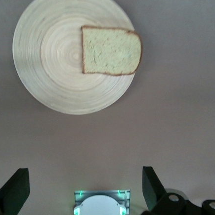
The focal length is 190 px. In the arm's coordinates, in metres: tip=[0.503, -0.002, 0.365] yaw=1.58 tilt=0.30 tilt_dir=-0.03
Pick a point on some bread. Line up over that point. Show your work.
Bread: at (111, 51)
Going straight down, the gripper lands at: (96, 72)
Offset right in the picture ≈ 0.039 m
Offset up in the picture ≈ 0.052 m
Picture right, in the arm's axes = (cos(yaw), sin(yaw)) = (cos(1.58), sin(1.58)) = (-0.009, 1.000)
Picture up, in the arm's axes = (-sin(yaw), cos(yaw)) = (-1.000, -0.009)
Move = offset right × picture right + offset up × picture up = 0.039 × (-0.009, 1.000) + 0.052 × (-1.000, -0.009) = (-0.052, 0.039) m
Target = tip + move = (0.503, -0.002) + (-0.052, 0.039) = (0.451, 0.037) m
Length of the move = √((-0.052)² + 0.039²) = 0.065 m
Lined up before moving (within 0.02 m)? 0.065 ≥ 0.02, so no
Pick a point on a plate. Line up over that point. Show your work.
Plate: at (50, 62)
Going straight down, the gripper lands at: (96, 72)
Offset right in the picture ≈ -0.117 m
Offset up in the picture ≈ 0.024 m
Picture right, in the arm's axes = (cos(yaw), sin(yaw)) = (cos(1.58), sin(1.58)) = (-0.009, 1.000)
Picture up, in the arm's axes = (-sin(yaw), cos(yaw)) = (-1.000, -0.009)
Move = offset right × picture right + offset up × picture up = -0.117 × (-0.009, 1.000) + 0.024 × (-1.000, -0.009) = (-0.023, -0.117) m
Target = tip + move = (0.503, -0.002) + (-0.023, -0.117) = (0.480, -0.119) m
Length of the move = √((-0.023)² + (-0.117)²) = 0.119 m
Lined up before moving (within 0.02 m)? 0.119 ≥ 0.02, so no
